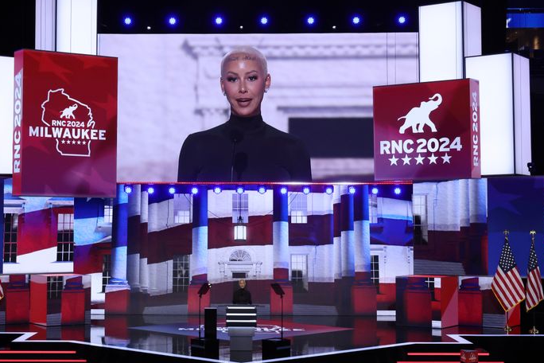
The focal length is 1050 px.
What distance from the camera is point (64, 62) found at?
25.1 metres

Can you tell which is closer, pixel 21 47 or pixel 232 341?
pixel 232 341

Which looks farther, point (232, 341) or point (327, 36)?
point (327, 36)

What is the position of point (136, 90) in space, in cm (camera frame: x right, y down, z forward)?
(-366, -246, 2814)

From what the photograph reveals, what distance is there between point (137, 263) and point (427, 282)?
305 inches

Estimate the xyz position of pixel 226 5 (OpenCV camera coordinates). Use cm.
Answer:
(-125, -480, 2857)

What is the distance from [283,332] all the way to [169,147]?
6.40m

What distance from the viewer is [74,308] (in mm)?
26200

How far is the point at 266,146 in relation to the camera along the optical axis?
28.2 m

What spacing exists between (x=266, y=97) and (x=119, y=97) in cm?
395

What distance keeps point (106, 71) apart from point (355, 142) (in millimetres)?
6992

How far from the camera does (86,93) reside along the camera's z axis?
25367 millimetres

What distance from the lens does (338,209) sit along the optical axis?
94.2 feet

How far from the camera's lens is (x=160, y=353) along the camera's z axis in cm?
2002

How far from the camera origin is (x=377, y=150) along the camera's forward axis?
26.8 metres

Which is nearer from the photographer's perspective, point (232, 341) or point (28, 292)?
point (232, 341)

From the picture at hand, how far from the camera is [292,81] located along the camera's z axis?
92.9ft

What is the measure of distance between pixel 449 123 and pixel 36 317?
11320mm

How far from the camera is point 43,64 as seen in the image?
24.7m

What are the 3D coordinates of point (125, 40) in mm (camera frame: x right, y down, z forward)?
(-3967, -3818, 28191)

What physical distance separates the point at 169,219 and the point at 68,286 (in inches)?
142
